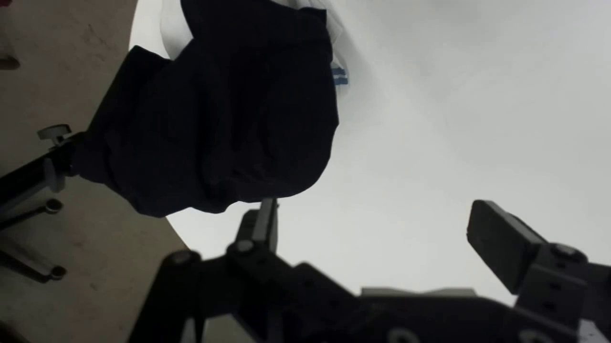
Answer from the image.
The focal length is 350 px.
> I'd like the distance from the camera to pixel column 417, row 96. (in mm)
529 mm.
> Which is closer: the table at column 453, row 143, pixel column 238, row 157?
Pixel column 238, row 157.
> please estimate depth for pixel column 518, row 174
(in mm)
569 mm.
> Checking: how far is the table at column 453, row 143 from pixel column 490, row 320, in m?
0.511 m.
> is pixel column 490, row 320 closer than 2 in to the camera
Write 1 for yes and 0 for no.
0
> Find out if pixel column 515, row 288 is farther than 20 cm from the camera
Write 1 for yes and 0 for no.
0
